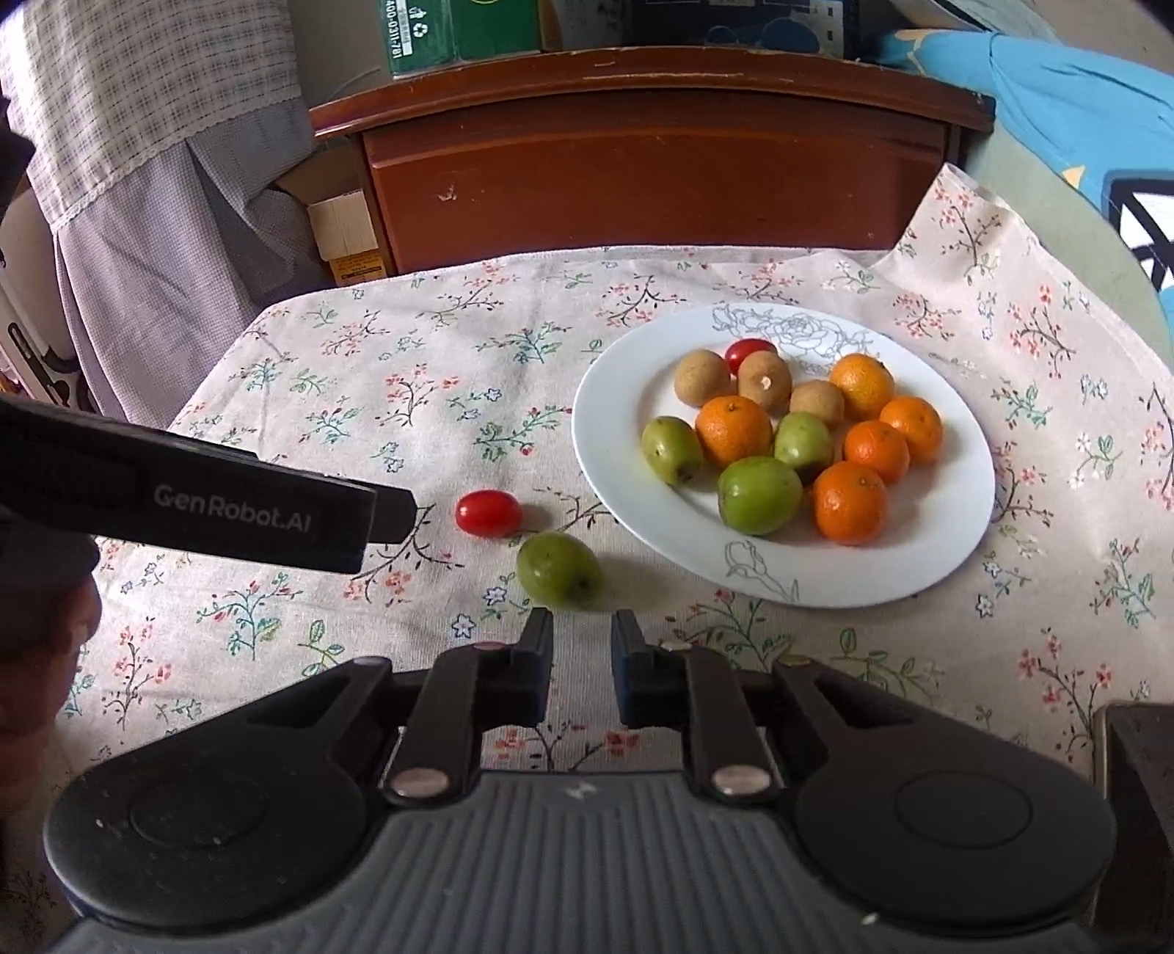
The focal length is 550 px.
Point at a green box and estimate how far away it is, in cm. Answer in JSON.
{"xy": [425, 34], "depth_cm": 25.5}
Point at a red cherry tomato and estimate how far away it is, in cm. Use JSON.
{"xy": [748, 346], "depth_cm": 26.1}
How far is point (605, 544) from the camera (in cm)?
21.3
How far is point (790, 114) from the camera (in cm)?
27.8
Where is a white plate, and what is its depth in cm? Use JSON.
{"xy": [939, 511], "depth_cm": 19.4}
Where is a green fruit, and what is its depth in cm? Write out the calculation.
Location: (760, 492)
Endpoints: (760, 456), (760, 535)
Span in the image = 535 - 456 = 79 px
True span ≈ 2.9 cm
Depth = focal length * true span / span in the image = 550 * 2.9 / 79 = 20.2 cm
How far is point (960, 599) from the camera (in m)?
0.17
